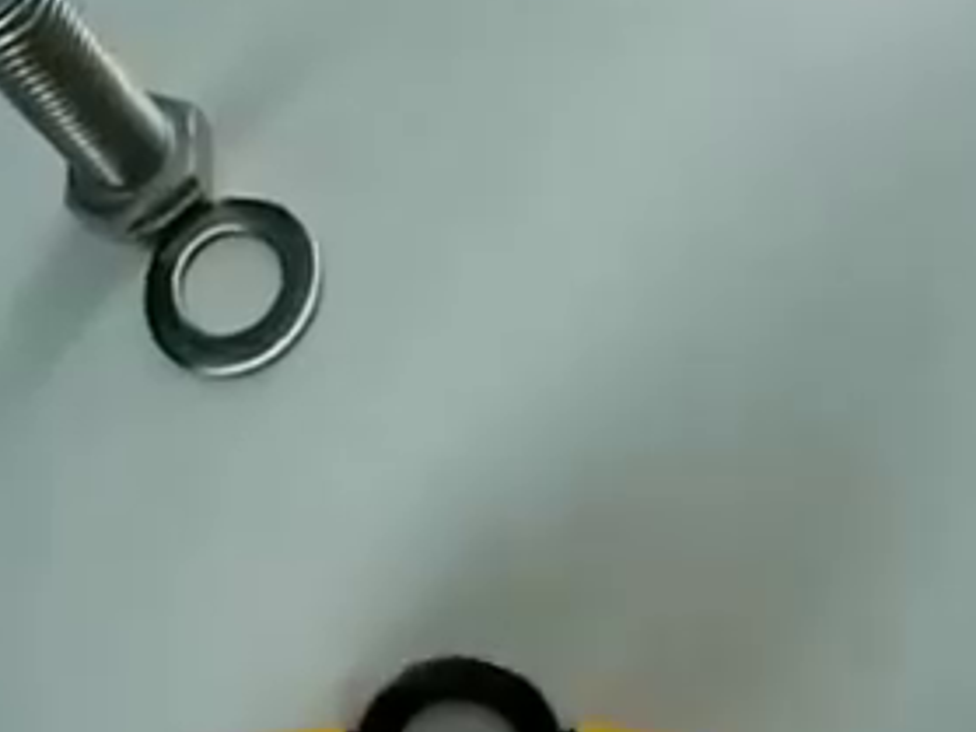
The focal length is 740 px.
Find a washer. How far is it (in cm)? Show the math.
Pixel: (250, 348)
Edges: (167, 352), (298, 221)
Apparent size = sqrt((298 - 167)**2 + (352 - 221)**2) = 185 px
True size ~ 3.6 cm
Depth = focal length * true size / apparent size = 740 * 3.6 / 185 = 14.4 cm
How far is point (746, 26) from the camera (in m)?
0.149
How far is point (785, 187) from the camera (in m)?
0.141
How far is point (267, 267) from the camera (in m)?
0.140
